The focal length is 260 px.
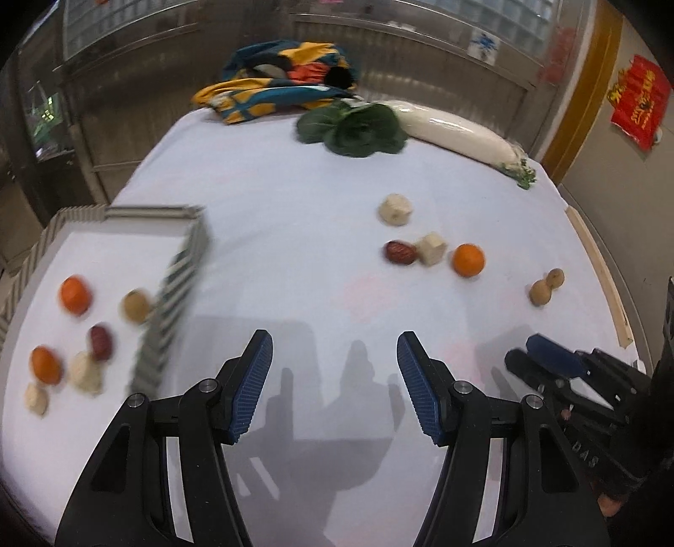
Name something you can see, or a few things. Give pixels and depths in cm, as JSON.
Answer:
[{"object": "tabletop", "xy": [295, 236], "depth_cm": 22.8}, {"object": "striped tray", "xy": [177, 269], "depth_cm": 15.6}]

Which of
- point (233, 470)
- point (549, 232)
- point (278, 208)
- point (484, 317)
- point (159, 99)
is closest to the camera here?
point (233, 470)

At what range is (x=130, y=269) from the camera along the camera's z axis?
0.18 meters

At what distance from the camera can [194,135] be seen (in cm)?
34.6

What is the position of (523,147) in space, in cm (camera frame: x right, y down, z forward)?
(56.0, -37.5, 54.3)

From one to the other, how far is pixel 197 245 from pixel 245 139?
0.23 meters

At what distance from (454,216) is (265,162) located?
243mm

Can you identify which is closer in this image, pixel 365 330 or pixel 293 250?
pixel 365 330

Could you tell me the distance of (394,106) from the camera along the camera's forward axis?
369 mm

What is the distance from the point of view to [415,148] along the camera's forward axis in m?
0.38

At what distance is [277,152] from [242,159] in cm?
5.0

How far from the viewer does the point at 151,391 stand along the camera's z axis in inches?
4.74

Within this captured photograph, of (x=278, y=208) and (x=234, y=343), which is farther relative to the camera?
(x=278, y=208)

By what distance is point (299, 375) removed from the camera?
157 mm

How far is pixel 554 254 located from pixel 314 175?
1.176 ft

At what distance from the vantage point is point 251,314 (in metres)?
0.18

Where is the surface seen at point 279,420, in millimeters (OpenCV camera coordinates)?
(-33, 89, 138)

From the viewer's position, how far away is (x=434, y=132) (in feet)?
1.25
